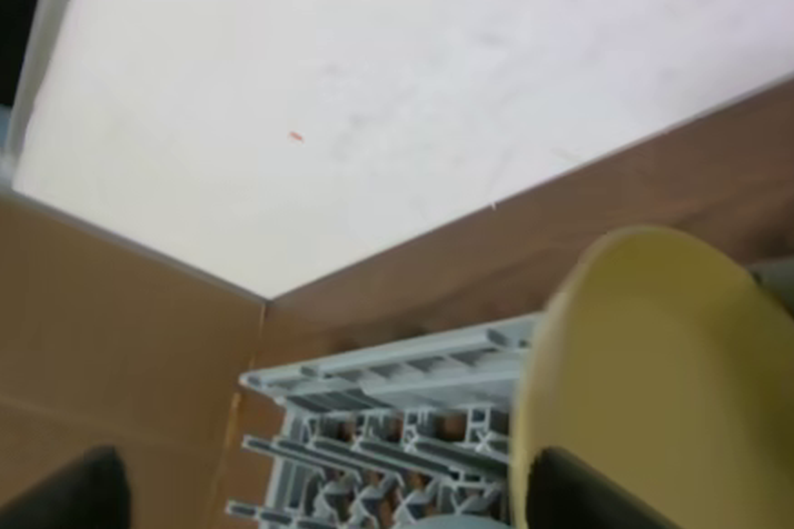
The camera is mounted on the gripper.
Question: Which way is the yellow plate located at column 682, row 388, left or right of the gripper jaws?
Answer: right

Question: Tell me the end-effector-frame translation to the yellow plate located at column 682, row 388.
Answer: 4.1 inches right, 1.2 inches down, 2.6 inches forward

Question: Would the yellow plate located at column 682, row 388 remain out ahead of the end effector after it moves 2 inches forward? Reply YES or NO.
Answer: YES

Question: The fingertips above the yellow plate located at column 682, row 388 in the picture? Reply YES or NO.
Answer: NO

